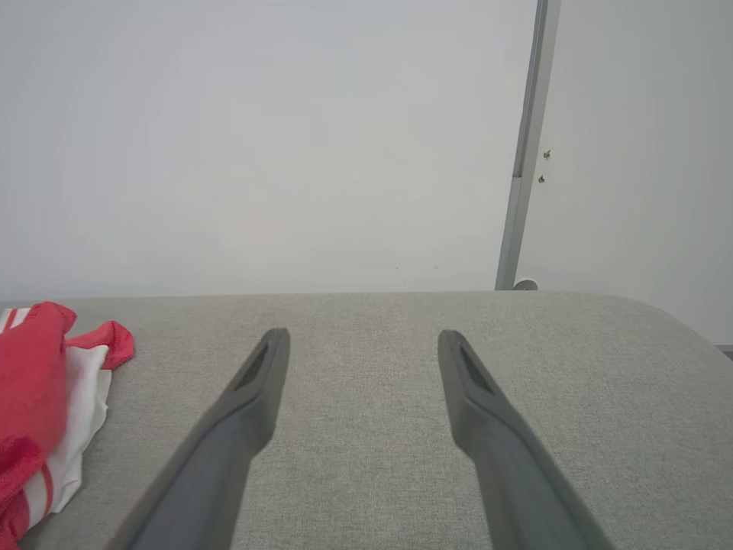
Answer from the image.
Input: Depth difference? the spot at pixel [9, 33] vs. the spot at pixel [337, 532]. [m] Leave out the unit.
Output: 0.264
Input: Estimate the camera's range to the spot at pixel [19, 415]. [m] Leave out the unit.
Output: 0.196
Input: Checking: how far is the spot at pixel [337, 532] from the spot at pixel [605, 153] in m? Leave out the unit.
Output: 0.669
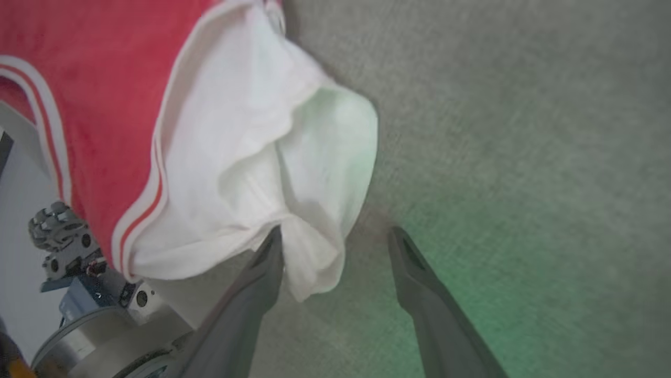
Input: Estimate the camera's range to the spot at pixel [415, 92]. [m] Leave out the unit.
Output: 0.101
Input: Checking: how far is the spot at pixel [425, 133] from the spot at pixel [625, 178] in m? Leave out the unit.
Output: 0.067
